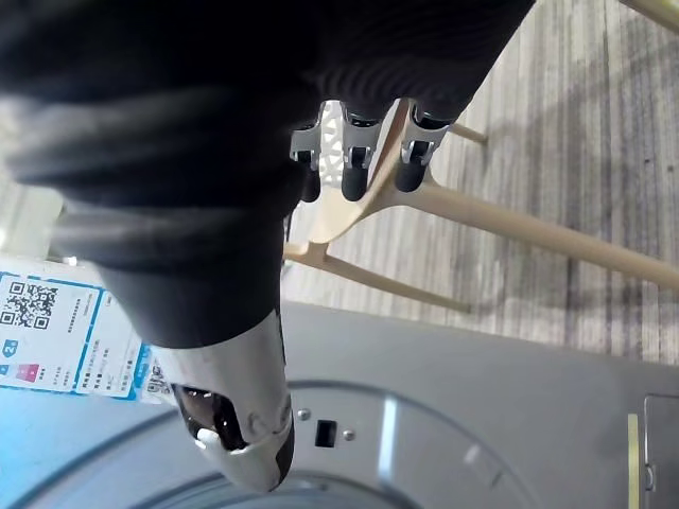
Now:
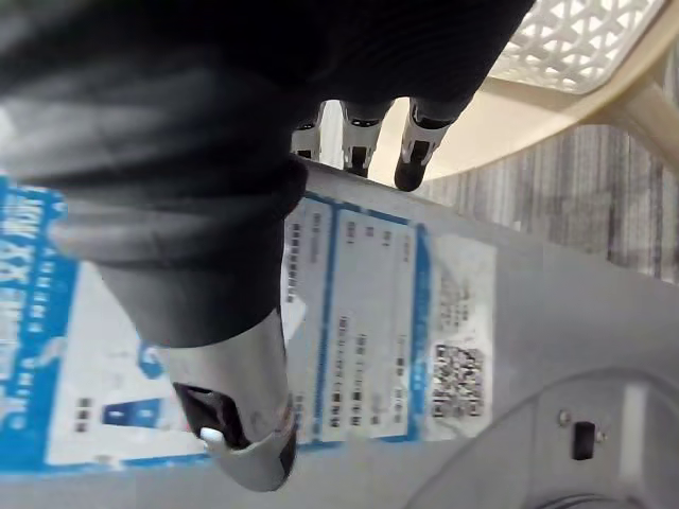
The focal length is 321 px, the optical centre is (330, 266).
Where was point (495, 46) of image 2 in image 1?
on the gripper
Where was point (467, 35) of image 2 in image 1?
on the gripper
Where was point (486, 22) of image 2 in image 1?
on the gripper
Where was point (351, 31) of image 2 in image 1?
on the gripper
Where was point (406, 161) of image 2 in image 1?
on the gripper
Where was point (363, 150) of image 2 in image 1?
on the gripper
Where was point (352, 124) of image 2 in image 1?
on the gripper
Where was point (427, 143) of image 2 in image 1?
on the gripper
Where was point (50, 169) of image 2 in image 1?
on the gripper
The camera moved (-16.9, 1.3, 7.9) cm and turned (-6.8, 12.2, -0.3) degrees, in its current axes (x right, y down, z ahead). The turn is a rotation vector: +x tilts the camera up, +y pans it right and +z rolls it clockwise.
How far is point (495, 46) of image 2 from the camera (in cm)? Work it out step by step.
Same point in image 1: it moves with the camera, so can't triangulate
Depth ~ 7.0 cm
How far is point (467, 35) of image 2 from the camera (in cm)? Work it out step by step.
Same point in image 1: it moves with the camera, so can't triangulate
Depth ~ 6.3 cm
